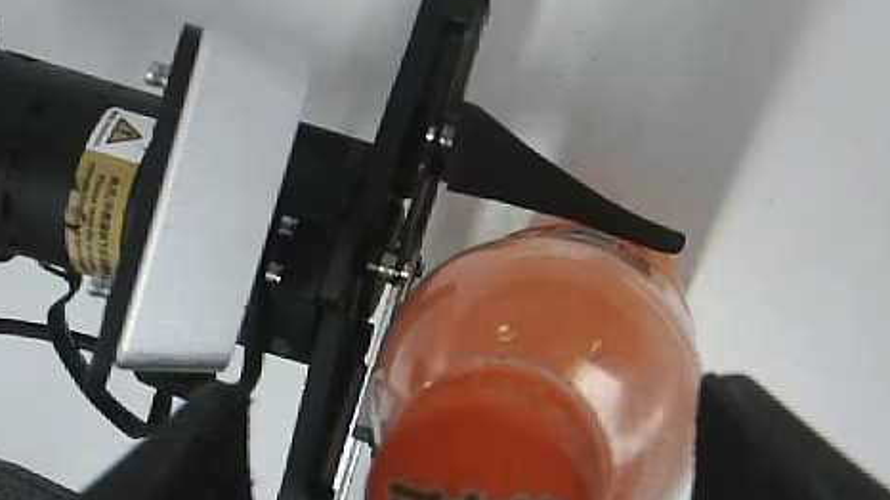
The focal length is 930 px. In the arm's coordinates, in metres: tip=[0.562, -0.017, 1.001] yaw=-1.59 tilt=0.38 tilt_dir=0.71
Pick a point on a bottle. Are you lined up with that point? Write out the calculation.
Bottle: pixel (537, 376)
Spot straight below the gripper: (474, 453)
Offset right in the image: about 0.008 m
Offset up in the image: about 0.009 m
Image right, in the arm's axes = (cos(yaw), sin(yaw)) = (cos(-1.59), sin(-1.59)) = (-0.019, -1.000)
Image up, in the arm's axes = (-sin(yaw), cos(yaw)) = (1.000, -0.019)
Move = offset right * image right + offset up * image up = 0.008 * (-0.019, -1.000) + 0.009 * (1.000, -0.019) = (0.009, -0.008) m
Goal = tip + move = (0.562, -0.017) + (0.009, -0.008) = (0.571, -0.025) m
Distance to move = sqrt(0.009^2 + (-0.008)^2) = 0.012 m
Lined up (within 0.02 m)? 0.012 < 0.02, so yes
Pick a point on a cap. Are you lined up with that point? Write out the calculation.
Cap: pixel (482, 491)
Spot straight below the gripper: (474, 453)
Offset right in the image: about 0.003 m
Offset up in the image: about -0.001 m
Image right, in the arm's axes = (cos(yaw), sin(yaw)) = (cos(-1.59), sin(-1.59)) = (-0.019, -1.000)
Image up, in the arm's axes = (-sin(yaw), cos(yaw)) = (1.000, -0.019)
Move = offset right * image right + offset up * image up = 0.003 * (-0.019, -1.000) + (-0.001) * (1.000, -0.019) = (-0.001, -0.003) m
Goal = tip + move = (0.562, -0.017) + (-0.001, -0.003) = (0.561, -0.020) m
Distance to move = sqrt((-0.001)^2 + (-0.003)^2) = 0.003 m
Lined up (within 0.02 m)? 0.003 < 0.02, so yes
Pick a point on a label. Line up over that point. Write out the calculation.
Label: pixel (111, 157)
Spot straight below the gripper: (474, 453)
Offset right in the image: about -0.123 m
Offset up in the image: about 0.032 m
Image right, in the arm's axes = (cos(yaw), sin(yaw)) = (cos(-1.59), sin(-1.59)) = (-0.019, -1.000)
Image up, in the arm's axes = (-sin(yaw), cos(yaw)) = (1.000, -0.019)
Move = offset right * image right + offset up * image up = -0.123 * (-0.019, -1.000) + 0.032 * (1.000, -0.019) = (0.034, 0.122) m
Goal = tip + move = (0.562, -0.017) + (0.034, 0.122) = (0.596, 0.105) m
Distance to move = sqrt(0.034^2 + 0.122^2) = 0.127 m
Lined up already (within 0.02 m)? 0.127 >= 0.02, so no
